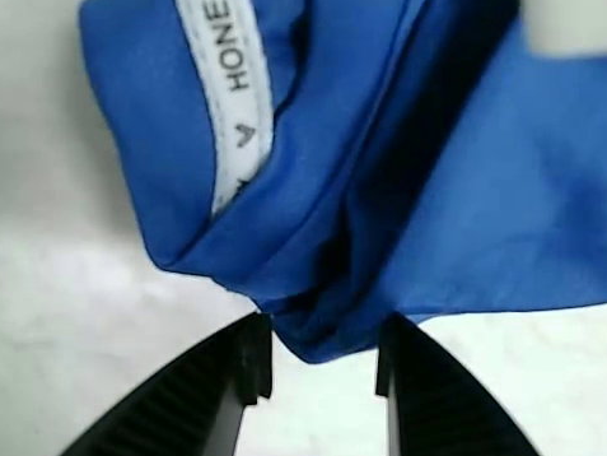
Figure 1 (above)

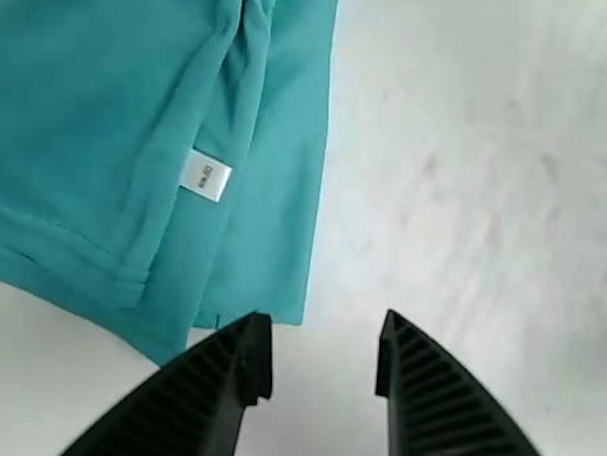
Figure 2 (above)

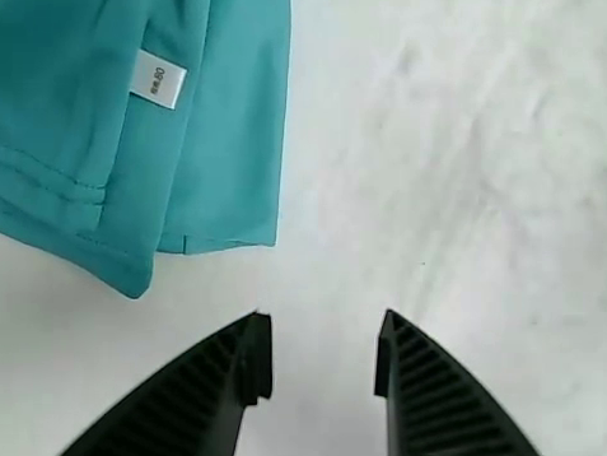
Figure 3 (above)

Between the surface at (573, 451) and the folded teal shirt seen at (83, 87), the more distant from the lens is the surface at (573, 451).
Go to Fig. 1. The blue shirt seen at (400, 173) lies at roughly 12.3cm from the camera.
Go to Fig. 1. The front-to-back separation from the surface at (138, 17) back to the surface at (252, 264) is 2.7cm.
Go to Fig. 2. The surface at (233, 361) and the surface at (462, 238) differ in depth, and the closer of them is the surface at (233, 361).
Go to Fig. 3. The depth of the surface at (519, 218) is 21.4cm.
